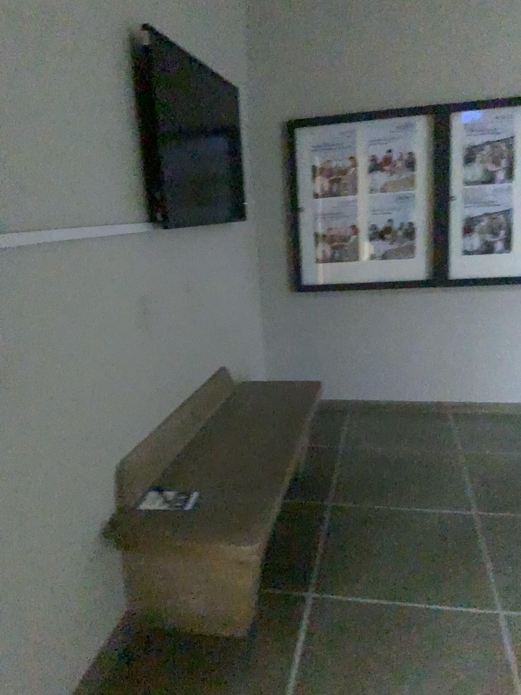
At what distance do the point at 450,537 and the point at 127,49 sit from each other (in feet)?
7.90

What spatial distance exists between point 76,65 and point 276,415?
1734 mm

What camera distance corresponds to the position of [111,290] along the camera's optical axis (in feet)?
6.80

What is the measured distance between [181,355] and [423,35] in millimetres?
2475

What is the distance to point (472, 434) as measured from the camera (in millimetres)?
3615

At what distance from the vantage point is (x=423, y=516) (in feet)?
8.88

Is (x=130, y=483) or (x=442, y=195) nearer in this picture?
(x=130, y=483)

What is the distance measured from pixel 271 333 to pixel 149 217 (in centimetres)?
194

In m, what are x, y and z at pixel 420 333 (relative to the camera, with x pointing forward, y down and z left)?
(3.94, -0.04, -1.10)

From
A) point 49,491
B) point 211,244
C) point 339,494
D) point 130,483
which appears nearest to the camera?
point 49,491

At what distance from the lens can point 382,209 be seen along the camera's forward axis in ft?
12.5

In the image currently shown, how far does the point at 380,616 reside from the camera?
6.80 feet

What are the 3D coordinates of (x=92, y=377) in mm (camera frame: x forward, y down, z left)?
(1939, 126, 561)

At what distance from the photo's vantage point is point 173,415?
2654 mm

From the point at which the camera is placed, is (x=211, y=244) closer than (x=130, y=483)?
No

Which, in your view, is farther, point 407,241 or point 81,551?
point 407,241

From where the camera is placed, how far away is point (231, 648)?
1.96m

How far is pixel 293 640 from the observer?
6.49 ft

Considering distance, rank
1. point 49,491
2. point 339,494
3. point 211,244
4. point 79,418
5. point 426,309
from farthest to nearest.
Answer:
point 426,309
point 211,244
point 339,494
point 79,418
point 49,491

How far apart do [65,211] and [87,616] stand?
1.29 m

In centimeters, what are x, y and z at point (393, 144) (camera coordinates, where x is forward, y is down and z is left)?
(369, -125, -86)

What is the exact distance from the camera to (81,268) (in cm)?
187

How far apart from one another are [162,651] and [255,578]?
1.45 ft
